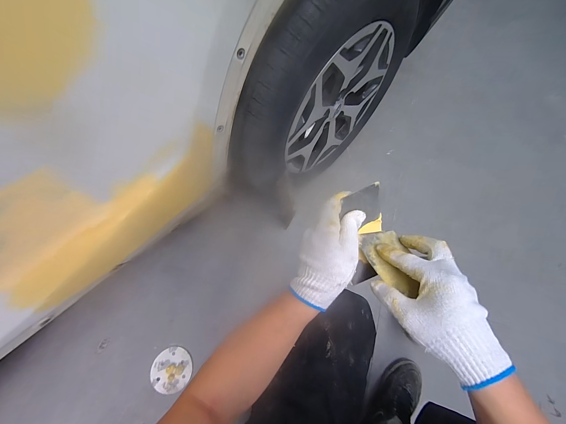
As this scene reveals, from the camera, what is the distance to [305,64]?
476 mm

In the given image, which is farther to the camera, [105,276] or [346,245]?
[105,276]

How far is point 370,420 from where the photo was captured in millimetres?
643

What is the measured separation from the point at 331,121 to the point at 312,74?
0.303m

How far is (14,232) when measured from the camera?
279 millimetres

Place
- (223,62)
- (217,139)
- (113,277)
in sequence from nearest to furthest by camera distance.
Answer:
(223,62) < (217,139) < (113,277)

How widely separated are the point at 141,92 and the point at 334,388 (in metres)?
0.586

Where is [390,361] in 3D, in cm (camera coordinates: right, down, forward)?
(35.6, 49.3, 79.1)

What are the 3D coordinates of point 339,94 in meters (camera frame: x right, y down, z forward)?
(0.165, -0.344, 0.700)

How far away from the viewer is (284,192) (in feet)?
2.547

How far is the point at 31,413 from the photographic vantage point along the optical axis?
0.702 m

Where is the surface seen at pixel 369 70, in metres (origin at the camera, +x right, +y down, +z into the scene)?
(0.255, -0.420, 0.708)

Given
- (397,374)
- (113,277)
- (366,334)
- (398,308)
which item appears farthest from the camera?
(113,277)

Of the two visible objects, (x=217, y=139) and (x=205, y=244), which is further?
(x=205, y=244)

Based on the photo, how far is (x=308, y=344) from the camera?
511 mm

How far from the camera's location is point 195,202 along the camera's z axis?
0.527 m

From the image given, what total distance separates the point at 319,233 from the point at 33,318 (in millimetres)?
483

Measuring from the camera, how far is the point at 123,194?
1.148 ft

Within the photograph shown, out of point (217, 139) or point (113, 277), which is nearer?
point (217, 139)

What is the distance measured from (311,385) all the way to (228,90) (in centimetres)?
54.6

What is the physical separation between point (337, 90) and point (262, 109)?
0.278 m

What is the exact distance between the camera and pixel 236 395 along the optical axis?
1.033 feet

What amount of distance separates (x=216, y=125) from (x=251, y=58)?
11.2cm
